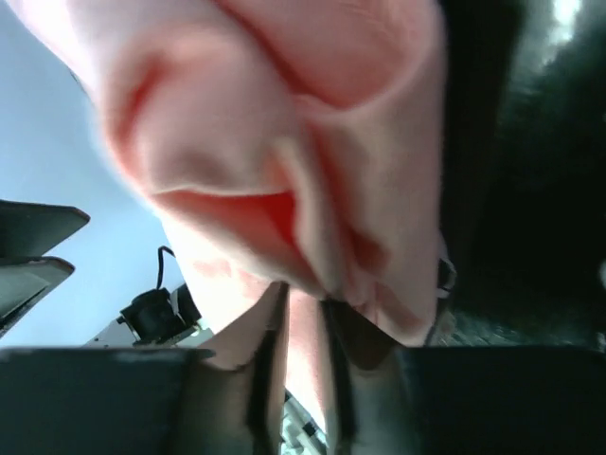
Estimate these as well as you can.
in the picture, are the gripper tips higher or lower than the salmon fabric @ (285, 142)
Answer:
lower
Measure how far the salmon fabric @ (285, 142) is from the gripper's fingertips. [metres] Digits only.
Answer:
0.072
